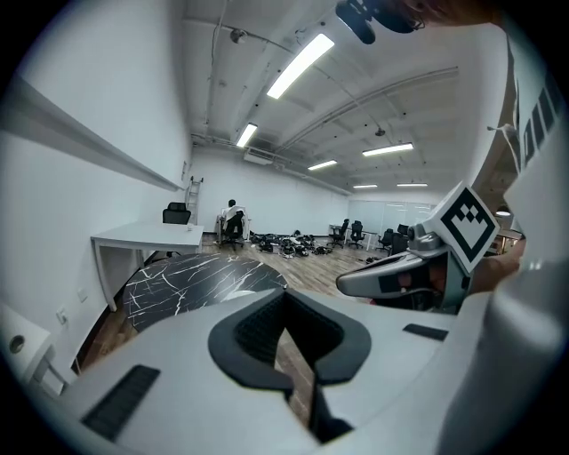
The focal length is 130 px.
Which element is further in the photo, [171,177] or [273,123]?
[273,123]

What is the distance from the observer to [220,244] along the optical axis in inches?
132.00

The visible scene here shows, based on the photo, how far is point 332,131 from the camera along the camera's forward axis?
325.4 cm

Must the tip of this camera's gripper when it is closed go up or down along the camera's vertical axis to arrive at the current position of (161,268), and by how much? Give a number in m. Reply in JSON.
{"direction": "down", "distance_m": 0.191}

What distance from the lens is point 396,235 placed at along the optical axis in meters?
1.835

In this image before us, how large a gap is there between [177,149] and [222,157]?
1991 mm

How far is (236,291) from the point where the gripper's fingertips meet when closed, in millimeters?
551

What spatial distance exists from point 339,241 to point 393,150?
3.714 m

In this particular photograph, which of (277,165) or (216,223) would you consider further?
(277,165)

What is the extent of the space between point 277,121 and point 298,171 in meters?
2.299

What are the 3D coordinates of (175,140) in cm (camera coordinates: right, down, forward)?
(-214.5, -165.3, 199.3)

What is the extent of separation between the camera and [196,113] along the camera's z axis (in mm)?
2162

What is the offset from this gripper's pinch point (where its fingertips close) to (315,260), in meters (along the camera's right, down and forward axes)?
(0.766, 0.855, 3.053)

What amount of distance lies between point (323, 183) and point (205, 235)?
203.70 inches

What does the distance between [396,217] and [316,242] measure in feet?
12.245

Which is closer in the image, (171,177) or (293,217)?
(171,177)

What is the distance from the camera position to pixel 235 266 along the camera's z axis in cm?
80.6

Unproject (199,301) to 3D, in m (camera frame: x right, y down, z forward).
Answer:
(-0.320, 0.299, 0.423)

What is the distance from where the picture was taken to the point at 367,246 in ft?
15.530

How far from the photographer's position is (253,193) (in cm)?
469.3

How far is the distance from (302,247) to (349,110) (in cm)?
348.4

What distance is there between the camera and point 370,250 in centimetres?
480.7

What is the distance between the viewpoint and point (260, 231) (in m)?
4.895

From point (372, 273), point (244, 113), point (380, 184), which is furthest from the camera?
point (380, 184)

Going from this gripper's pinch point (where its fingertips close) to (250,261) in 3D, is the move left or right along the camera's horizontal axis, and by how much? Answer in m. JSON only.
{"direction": "left", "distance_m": 0.241}

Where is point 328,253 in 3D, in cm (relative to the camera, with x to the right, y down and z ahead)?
(136.8, 91.4, 390.8)

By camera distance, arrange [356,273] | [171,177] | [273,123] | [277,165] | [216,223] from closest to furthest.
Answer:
[356,273], [171,177], [273,123], [216,223], [277,165]
